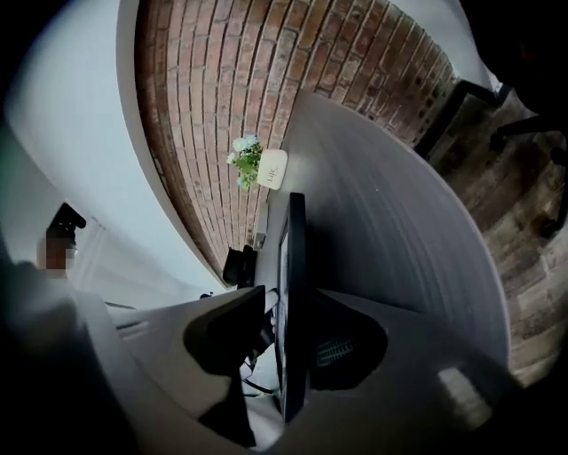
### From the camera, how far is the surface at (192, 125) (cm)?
43.9 centimetres

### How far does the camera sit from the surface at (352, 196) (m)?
0.095 metres

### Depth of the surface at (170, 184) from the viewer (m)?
0.681 metres

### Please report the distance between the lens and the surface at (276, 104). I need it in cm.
40.7 centimetres

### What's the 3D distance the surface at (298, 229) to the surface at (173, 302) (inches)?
198.5 inches

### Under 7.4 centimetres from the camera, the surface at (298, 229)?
no

